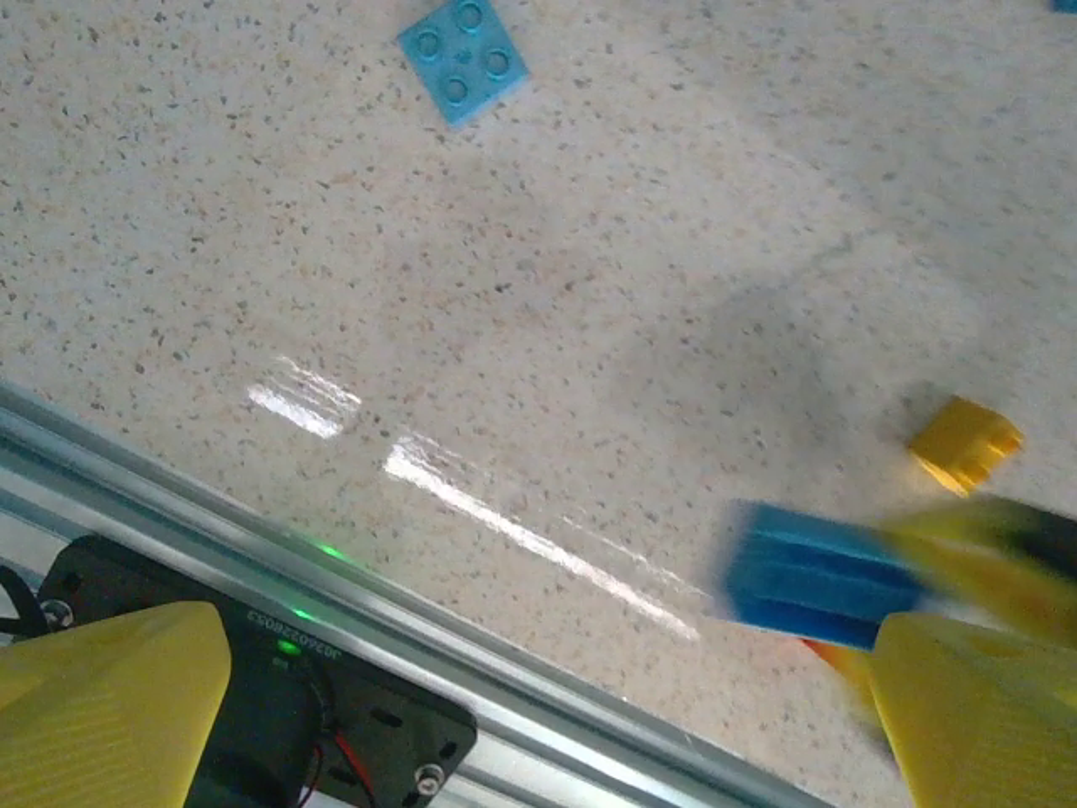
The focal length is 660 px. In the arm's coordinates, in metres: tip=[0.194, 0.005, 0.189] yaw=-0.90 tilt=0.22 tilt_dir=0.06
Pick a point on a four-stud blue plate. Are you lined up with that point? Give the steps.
Four-stud blue plate: at (460, 58)
Spot straight below the gripper: (493, 359)
Offset right in the picture ≈ -0.009 m
Offset up in the picture ≈ 0.106 m
Picture right, in the arm's axes = (cos(yaw), sin(yaw)) = (cos(-0.90), sin(-0.90)) = (0.622, -0.783)
Picture up, in the arm's axes = (-sin(yaw), cos(yaw)) = (0.783, 0.622)
Move = offset right × picture right + offset up × picture up = -0.009 × (0.622, -0.783) + 0.106 × (0.783, 0.622) = (0.077, 0.073) m
Goal = tip + move = (0.194, 0.005) + (0.077, 0.073) = (0.271, 0.078) m
Distance to move = √(0.077² + 0.073²) = 0.106 m
Lined up (within 0.02 m)? 0.106 ≥ 0.02, so no
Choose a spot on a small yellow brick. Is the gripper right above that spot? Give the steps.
Small yellow brick: at (965, 443)
Spot straight below the gripper: (493, 359)
Offset right in the picture ≈ 0.191 m
Offset up in the picture ≈ -0.035 m
Picture right, in the arm's axes = (cos(yaw), sin(yaw)) = (cos(-0.90), sin(-0.90)) = (0.622, -0.783)
Picture up, in the arm's axes = (-sin(yaw), cos(yaw)) = (0.783, 0.622)
Move = offset right × picture right + offset up × picture up = 0.191 × (0.622, -0.783) + (-0.035) × (0.783, 0.622) = (0.091, -0.171) m
Goal = tip + move = (0.194, 0.005) + (0.091, -0.171) = (0.285, -0.166) m
Distance to move = √(0.091² + (-0.171)²) = 0.194 m
Lined up (within 0.02 m)? 0.194 ≥ 0.02, so no
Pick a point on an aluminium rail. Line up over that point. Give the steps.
Aluminium rail: at (421, 667)
Spot straight below the gripper: (493, 359)
Offset right in the picture ≈ -0.038 m
Offset up in the picture ≈ -0.148 m
Picture right, in the arm's axes = (cos(yaw), sin(yaw)) = (cos(-0.90), sin(-0.90)) = (0.622, -0.783)
Picture up, in the arm's axes = (-sin(yaw), cos(yaw)) = (0.783, 0.622)
Move = offset right × picture right + offset up × picture up = -0.038 × (0.622, -0.783) + (-0.148) × (0.783, 0.622) = (-0.140, -0.062) m
Goal = tip + move = (0.194, 0.005) + (-0.140, -0.062) = (0.054, -0.057) m
Distance to move = √((-0.140)² + (-0.062)²) = 0.153 m
Lined up before moving (within 0.02 m)? 0.153 ≥ 0.02, so no
